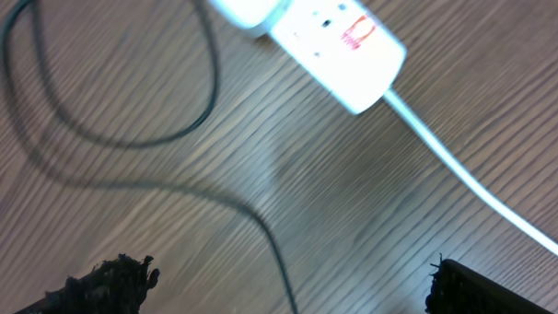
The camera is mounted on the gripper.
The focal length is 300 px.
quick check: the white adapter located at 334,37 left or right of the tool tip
Right for the white adapter located at 334,37.
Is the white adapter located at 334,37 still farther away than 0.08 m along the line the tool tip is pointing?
yes
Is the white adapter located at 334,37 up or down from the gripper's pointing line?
It's up in the gripper's frame.
